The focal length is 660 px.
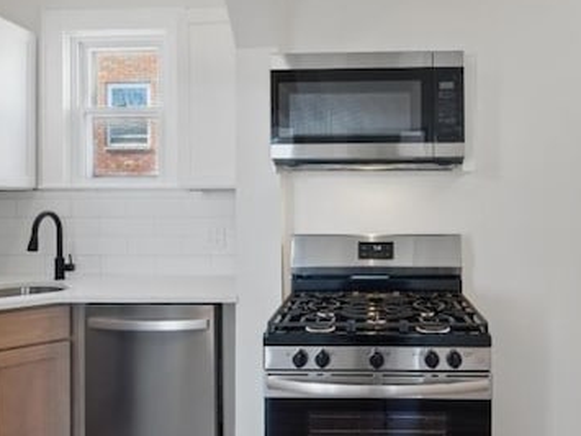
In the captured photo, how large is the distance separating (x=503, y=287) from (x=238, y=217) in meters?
1.18

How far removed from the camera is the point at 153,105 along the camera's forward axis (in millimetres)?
3462

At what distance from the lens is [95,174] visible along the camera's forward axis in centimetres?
353

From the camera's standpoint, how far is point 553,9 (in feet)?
9.10

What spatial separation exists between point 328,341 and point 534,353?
4.01ft

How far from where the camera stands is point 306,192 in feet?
9.65

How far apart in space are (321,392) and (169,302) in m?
1.03

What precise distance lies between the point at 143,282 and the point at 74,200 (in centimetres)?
63

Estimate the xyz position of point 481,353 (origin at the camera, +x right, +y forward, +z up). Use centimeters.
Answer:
(58, 194, -41)

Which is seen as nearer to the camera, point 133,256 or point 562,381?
point 562,381

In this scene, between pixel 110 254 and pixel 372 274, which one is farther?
pixel 110 254

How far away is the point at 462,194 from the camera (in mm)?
2825

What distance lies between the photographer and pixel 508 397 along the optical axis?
2.76 meters

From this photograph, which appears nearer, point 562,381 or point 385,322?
point 385,322

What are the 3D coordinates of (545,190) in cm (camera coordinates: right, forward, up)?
(110, 276, 12)

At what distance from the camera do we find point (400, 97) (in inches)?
104

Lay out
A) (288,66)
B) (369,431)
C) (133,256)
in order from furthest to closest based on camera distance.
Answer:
(133,256) > (288,66) > (369,431)

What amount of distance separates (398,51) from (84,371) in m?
1.91

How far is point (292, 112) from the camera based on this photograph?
2.70m

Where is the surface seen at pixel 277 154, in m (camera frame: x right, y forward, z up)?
(-0.05, 2.69, 0.25)

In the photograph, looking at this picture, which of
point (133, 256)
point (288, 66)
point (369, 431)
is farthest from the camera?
point (133, 256)

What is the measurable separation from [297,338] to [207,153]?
55.2 inches

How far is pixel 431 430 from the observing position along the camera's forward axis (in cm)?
195
